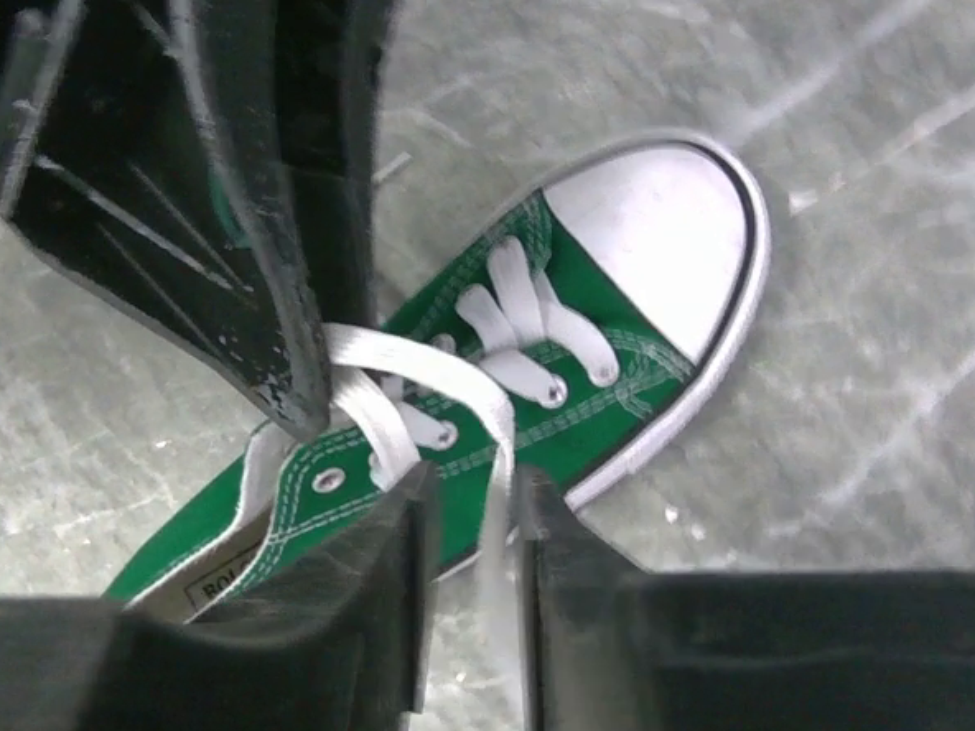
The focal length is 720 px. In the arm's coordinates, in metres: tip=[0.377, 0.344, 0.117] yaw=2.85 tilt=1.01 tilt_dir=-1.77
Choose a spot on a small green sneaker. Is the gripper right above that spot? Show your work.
Small green sneaker: pixel (597, 297)
Spot straight below the gripper: (535, 483)
Offset right in the picture ~ 0.023 m
Offset up in the picture ~ 0.054 m
Picture right, in the arm's axes = (cos(yaw), sin(yaw)) = (cos(2.85), sin(2.85)) = (-0.958, 0.287)
Picture up, in the arm's axes = (-sin(yaw), cos(yaw)) = (-0.287, -0.958)
Move = offset right * picture right + offset up * picture up = 0.023 * (-0.958, 0.287) + 0.054 * (-0.287, -0.958) = (-0.038, -0.045) m
Target = tip + move = (0.377, 0.344) + (-0.038, -0.045) = (0.339, 0.299) m
Distance to move = sqrt((-0.038)**2 + (-0.045)**2) = 0.059 m
Lined up (within 0.02 m)? 0.059 >= 0.02, so no
